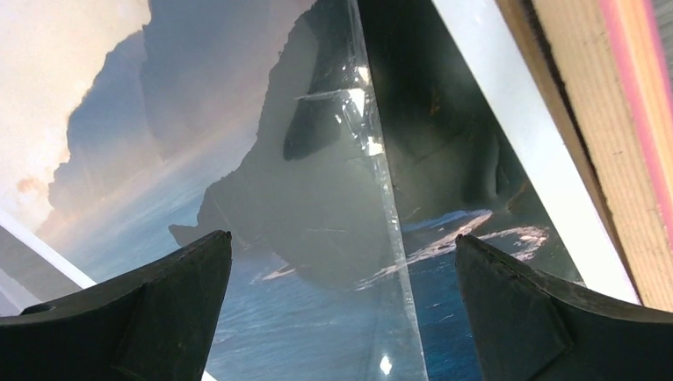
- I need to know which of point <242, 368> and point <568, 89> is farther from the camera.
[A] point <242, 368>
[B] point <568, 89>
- [A] point <242, 368>
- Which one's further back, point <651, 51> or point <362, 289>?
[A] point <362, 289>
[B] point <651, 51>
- [A] point <362, 289>
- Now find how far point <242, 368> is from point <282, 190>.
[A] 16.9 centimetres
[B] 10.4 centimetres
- [A] 16.9 centimetres
